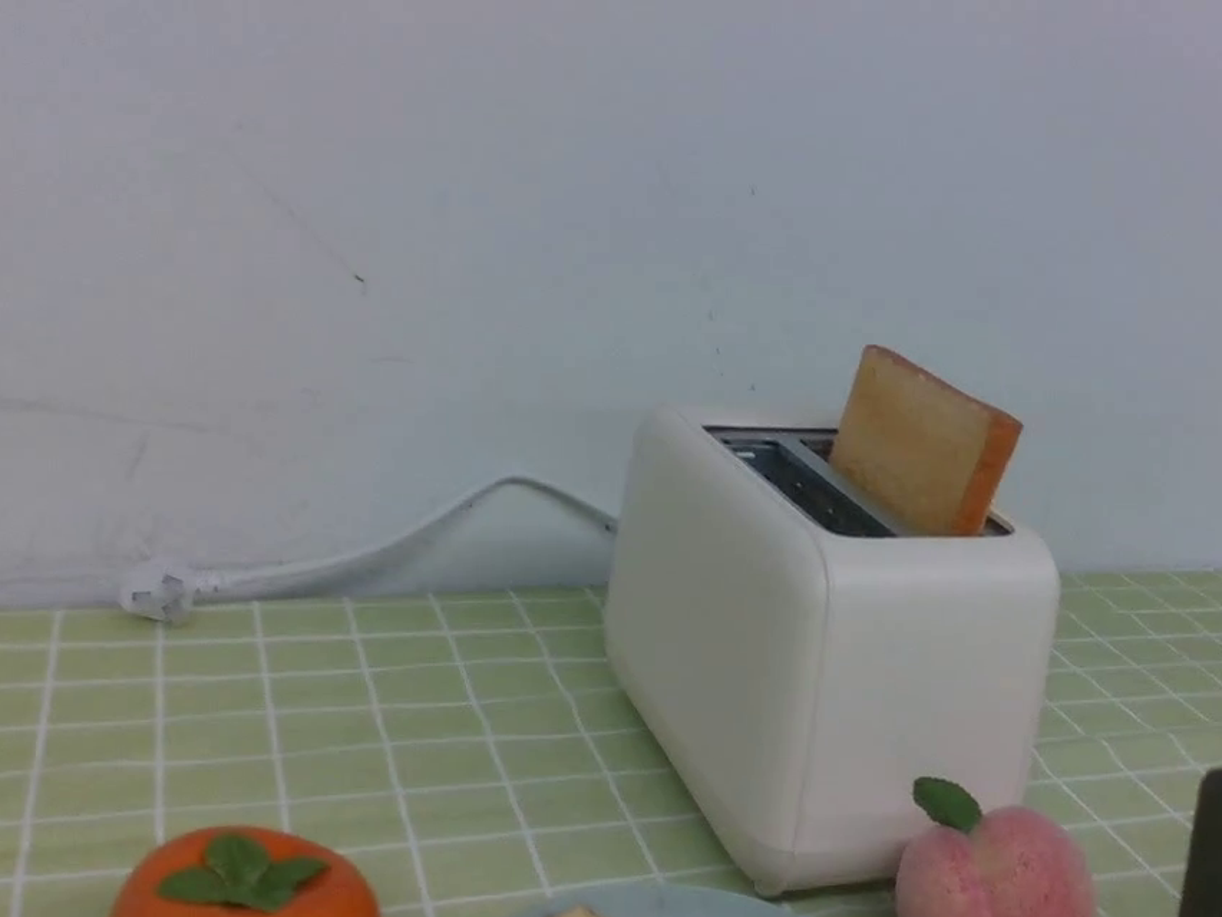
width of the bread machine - 0.17 m.
